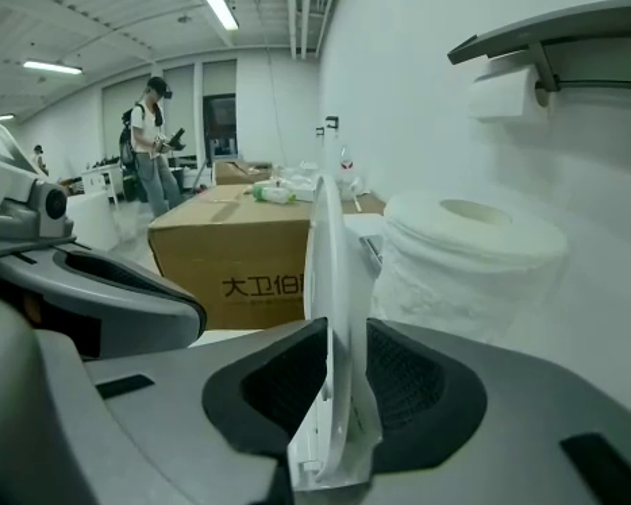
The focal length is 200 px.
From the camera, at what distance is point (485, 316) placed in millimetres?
64

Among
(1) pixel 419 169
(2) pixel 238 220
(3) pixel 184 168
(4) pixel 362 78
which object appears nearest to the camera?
(1) pixel 419 169

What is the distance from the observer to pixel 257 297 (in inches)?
27.68

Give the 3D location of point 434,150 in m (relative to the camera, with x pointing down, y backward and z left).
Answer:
(-0.239, -0.390, -0.279)

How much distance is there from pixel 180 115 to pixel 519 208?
15.960ft

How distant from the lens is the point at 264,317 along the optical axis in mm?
745

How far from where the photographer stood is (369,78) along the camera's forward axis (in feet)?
2.31

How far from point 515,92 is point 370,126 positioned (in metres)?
0.77

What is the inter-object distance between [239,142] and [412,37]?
12.189 feet

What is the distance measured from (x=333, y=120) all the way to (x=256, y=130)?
2.32 m

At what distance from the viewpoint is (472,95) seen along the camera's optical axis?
18.5 centimetres

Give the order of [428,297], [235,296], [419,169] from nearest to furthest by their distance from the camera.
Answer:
[428,297], [419,169], [235,296]

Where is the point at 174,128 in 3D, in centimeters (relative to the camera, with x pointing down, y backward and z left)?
(-227.2, -322.5, 285.5)

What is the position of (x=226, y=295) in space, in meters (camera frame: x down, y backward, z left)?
(0.149, -0.691, 0.306)

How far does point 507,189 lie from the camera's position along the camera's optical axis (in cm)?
22.5

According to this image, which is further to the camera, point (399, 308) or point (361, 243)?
point (361, 243)

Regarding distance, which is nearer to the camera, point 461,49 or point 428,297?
point 428,297

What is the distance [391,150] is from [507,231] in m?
0.68

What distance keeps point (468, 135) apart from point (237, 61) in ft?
14.24

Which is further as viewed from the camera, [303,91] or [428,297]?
[303,91]

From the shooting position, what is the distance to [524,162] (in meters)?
0.18

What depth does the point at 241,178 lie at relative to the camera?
269.2 centimetres

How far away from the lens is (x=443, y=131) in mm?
338
